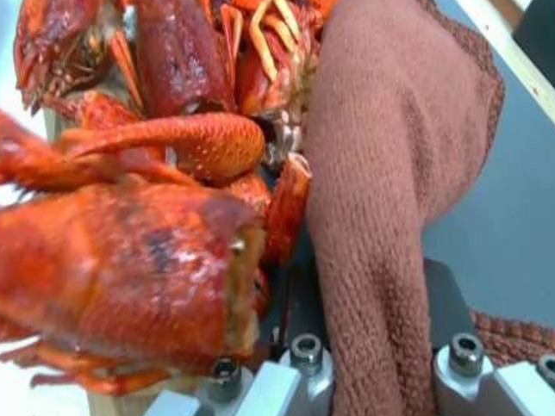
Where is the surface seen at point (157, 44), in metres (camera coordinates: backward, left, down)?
(-0.133, 0.035, -0.037)

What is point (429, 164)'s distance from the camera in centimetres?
12.5

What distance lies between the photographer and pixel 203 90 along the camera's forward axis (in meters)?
0.131

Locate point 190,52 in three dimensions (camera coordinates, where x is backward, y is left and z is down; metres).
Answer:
(-0.134, 0.026, -0.036)

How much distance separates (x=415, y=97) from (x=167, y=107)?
2.88 inches

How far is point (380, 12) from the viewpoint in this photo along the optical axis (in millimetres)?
138

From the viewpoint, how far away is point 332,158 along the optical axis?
0.372 feet

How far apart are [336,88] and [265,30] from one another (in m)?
0.042

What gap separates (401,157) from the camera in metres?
0.110

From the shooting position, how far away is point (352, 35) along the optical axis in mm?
130

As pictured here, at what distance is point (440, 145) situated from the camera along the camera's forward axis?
131 millimetres

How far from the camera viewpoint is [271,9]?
153 millimetres

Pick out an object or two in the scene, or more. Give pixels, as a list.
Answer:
- rust-red towel (383, 188)

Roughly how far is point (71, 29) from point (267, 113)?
0.061 m
